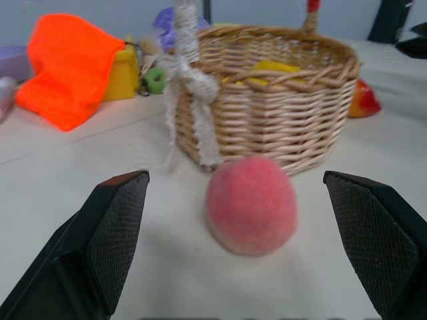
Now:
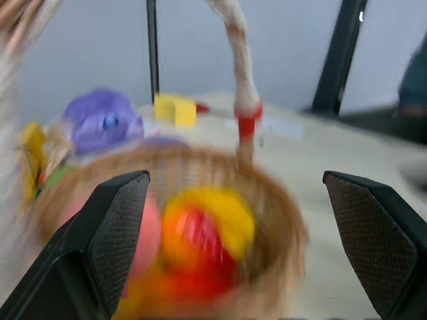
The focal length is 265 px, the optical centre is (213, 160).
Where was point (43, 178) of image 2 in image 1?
[141, 74]
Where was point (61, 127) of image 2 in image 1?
[151, 34]
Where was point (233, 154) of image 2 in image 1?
[300, 27]
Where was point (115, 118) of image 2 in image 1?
hidden
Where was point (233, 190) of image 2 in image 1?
[298, 59]
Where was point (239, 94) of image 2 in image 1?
out of view
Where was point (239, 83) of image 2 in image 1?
out of view
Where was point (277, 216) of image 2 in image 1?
[336, 62]
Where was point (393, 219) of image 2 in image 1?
on the gripper
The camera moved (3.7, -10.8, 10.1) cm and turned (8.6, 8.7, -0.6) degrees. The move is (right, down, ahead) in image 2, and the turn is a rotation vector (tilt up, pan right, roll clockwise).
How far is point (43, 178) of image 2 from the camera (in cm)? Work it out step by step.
Match in image 1: (141, 74)
Lens distortion: small
Without the rotation = (141, 74) rotated by (-8.6, -8.7, 0.6) degrees = (100, 112)
Disparity in y = 112 - 178 = -66 px
Pixels from centre = 112 - 160 = -48 px
Depth = (focal length * move down - pixels from centre * move ahead) / disparity = (265 * (-10.8) - (-48) * 10.1) / (-66) = (-2862 - (-484.8)) / (-66) = -2377.2 / (-66) = 36.0 cm
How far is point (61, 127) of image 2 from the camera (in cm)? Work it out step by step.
Match in image 1: (151, 34)
Lens distortion: small
Without the rotation = (151, 34) rotated by (-8.6, -8.7, 0.6) degrees = (113, 74)
Disparity in y = 74 - 127 = -53 px
Pixels from centre = 74 - 160 = -86 px
Depth = (focal length * move down - pixels from centre * move ahead) / disparity = (265 * (-10.8) - (-86) * 10.1) / (-53) = (-2862 - (-868.6)) / (-53) = -1993.4 / (-53) = 37.6 cm
